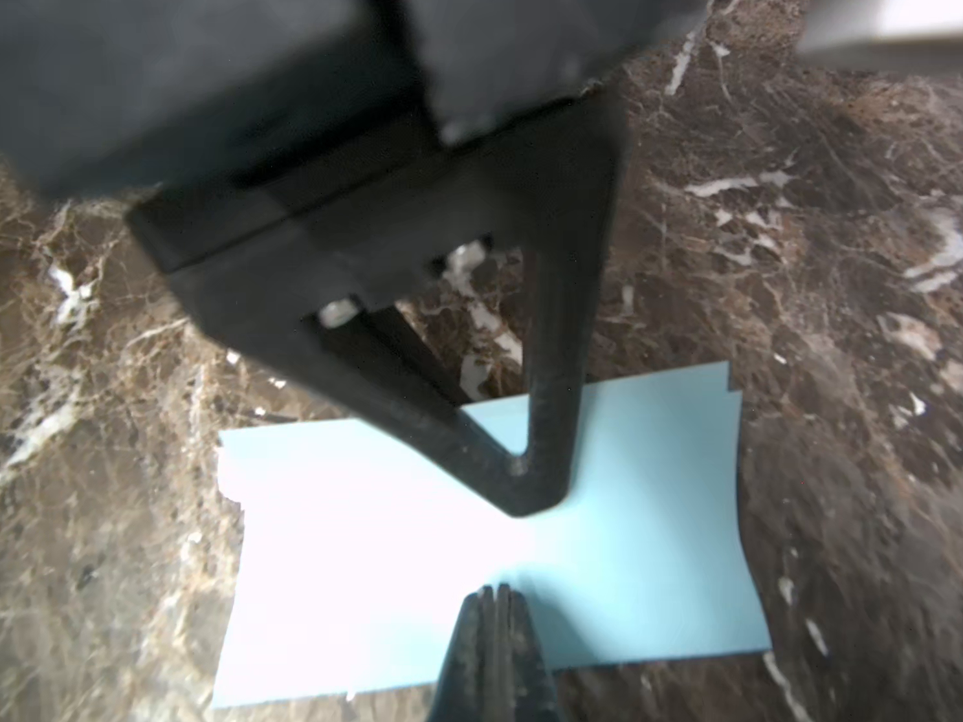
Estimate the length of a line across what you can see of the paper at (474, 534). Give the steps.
Actual size: about 12.3 cm
Opposite edges: (241, 559), (736, 507)
Apparent size = sqrt((736 - 241)^2 + (559 - 507)^2) = 498 px
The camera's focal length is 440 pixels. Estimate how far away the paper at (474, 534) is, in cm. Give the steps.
Distance = focal length * actual size / apparent size = 440 * 12.3 / 498 = 10.9 cm
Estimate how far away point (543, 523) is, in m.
0.107
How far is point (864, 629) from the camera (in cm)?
9.7
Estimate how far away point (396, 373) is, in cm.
8.1
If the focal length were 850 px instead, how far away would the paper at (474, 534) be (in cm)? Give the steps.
Distance = focal length * actual size / apparent size = 850 * 12.3 / 498 = 21.0 cm
